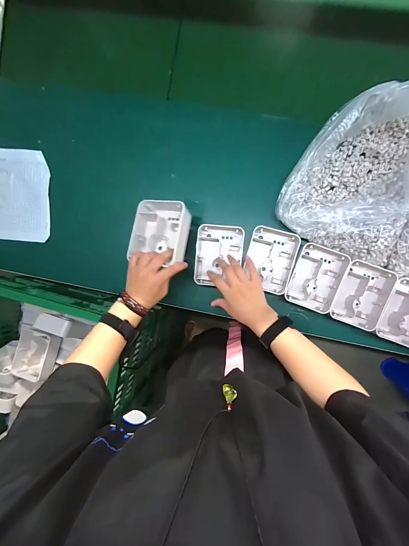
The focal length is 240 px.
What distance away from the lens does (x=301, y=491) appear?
0.161 m

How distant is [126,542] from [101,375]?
25.3cm

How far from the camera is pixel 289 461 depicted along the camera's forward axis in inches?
7.18

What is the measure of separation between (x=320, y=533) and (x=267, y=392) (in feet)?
0.438

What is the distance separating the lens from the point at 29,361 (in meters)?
0.656

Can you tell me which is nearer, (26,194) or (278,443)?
(278,443)

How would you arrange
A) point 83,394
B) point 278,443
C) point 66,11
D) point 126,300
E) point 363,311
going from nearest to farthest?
point 278,443 → point 83,394 → point 126,300 → point 363,311 → point 66,11

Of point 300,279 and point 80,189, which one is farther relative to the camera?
point 80,189

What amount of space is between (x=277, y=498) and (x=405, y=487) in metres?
0.112

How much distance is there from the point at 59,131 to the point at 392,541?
0.813m

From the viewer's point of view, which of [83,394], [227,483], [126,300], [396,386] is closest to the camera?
[227,483]

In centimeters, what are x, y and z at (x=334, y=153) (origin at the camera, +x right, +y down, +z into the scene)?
(26.7, -23.4, 48.7)

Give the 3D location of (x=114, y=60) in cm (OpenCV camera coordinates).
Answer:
(-25.7, -61.4, 77.7)

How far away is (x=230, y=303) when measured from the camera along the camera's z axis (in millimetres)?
438

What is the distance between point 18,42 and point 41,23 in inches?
3.10

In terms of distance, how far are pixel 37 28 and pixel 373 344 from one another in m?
1.118

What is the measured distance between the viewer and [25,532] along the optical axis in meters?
0.153

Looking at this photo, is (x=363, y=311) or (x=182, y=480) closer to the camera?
(x=182, y=480)

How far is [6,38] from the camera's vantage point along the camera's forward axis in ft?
2.115

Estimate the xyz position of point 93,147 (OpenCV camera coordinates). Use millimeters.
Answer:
(-272, -307, 644)

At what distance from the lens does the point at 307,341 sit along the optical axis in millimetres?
376

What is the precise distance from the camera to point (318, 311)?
1.534ft

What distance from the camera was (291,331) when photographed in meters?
0.389
